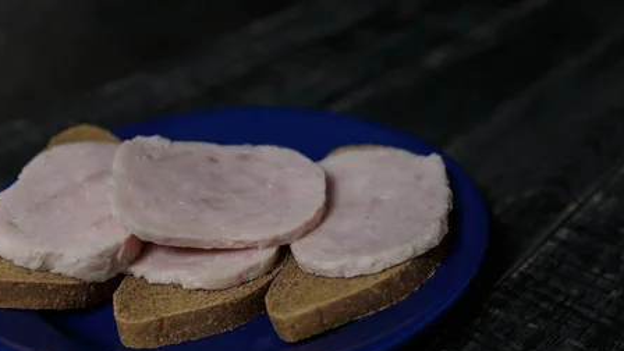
1. Give me a length estimate for the round ham slice at (x=215, y=192). No need to be exact.
About 10 centimeters.
2. To grasp the dark bread slice at (x=340, y=294), what opening width is needed? No need to be exact.
Around 8 centimeters across.
